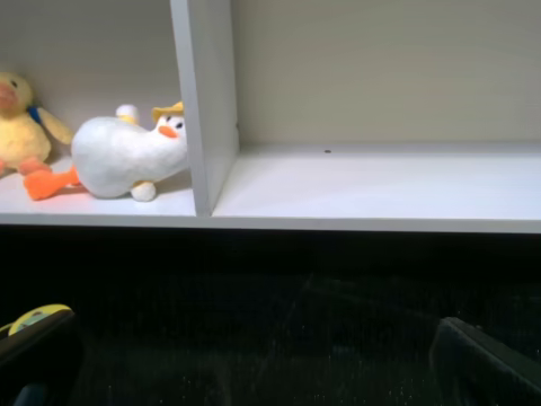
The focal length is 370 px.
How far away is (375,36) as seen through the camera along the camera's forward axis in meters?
0.418

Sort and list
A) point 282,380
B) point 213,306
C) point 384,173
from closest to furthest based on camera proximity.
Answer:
point 282,380 → point 213,306 → point 384,173

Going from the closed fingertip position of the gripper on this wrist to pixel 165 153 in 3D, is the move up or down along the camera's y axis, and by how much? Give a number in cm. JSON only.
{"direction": "up", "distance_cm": 7.5}

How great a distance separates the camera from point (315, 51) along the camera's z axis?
0.430m

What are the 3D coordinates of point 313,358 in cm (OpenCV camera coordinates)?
(3.5, 12.5, 29.8)

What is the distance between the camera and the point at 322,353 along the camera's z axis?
0.988ft

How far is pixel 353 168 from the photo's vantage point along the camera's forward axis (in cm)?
41.0

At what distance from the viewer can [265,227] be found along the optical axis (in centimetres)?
32.4

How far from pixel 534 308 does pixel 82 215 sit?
1.339 feet

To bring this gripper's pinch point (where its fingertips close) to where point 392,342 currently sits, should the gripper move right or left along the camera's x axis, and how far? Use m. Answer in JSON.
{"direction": "right", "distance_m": 0.105}

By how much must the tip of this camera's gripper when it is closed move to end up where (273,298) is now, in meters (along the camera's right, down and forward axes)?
(0.006, 0.061, 0.261)

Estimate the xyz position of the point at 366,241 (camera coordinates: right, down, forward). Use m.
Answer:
(0.109, 0.044, 0.422)

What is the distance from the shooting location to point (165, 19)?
0.391m

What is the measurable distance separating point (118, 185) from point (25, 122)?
15.9 cm

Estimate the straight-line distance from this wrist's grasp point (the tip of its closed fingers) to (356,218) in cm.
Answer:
23.0

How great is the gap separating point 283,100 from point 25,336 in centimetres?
41.6

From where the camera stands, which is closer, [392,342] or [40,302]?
[392,342]

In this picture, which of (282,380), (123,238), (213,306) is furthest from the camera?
(123,238)

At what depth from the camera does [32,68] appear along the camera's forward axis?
1.377 ft

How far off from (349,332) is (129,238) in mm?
298

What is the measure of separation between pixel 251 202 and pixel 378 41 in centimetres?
24.0

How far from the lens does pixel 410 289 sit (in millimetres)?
363

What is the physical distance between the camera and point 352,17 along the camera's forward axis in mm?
412

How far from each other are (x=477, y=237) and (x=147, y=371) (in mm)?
348

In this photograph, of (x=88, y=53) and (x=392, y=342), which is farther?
(x=88, y=53)

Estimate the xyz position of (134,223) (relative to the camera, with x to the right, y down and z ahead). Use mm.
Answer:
(-120, 18, 322)
